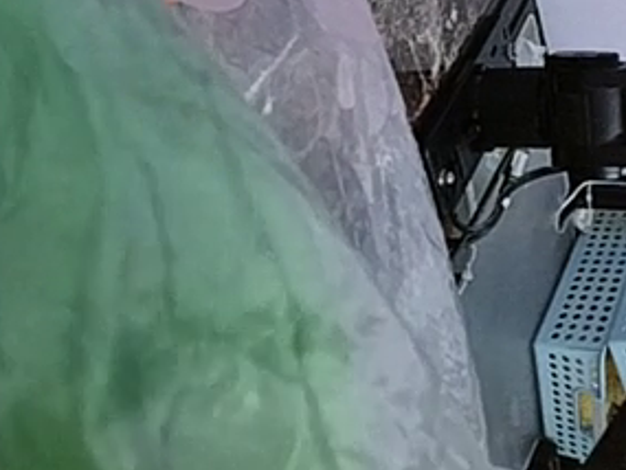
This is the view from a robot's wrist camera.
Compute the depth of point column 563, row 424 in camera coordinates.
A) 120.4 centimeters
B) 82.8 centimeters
B
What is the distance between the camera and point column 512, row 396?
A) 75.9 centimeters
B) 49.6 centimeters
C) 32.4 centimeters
A
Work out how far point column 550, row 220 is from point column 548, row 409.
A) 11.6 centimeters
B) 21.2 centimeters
B
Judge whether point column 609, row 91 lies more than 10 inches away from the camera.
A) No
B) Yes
B
